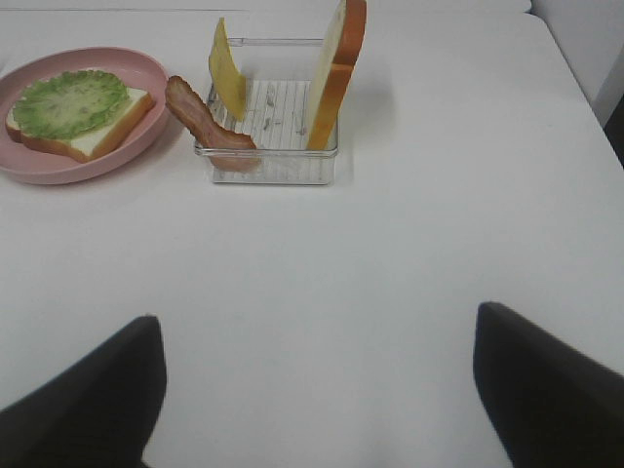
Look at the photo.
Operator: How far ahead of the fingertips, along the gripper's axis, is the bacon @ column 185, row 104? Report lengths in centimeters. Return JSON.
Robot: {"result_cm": 34.0}
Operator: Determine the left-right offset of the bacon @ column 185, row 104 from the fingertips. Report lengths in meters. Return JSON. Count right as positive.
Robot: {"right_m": -0.105}
